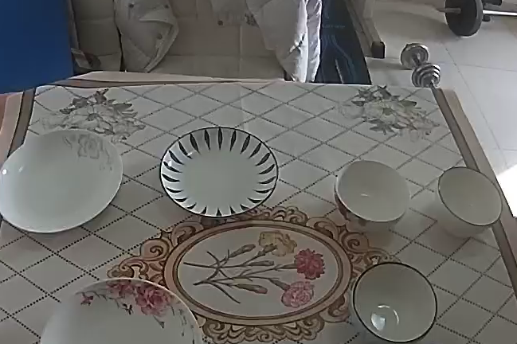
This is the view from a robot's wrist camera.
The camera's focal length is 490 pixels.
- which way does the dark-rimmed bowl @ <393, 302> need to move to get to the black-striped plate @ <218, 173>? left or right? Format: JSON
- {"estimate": "left"}
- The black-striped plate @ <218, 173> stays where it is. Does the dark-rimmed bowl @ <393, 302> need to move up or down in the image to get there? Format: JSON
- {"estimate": "up"}
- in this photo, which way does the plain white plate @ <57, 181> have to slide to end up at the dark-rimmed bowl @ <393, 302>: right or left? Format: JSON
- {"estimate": "right"}
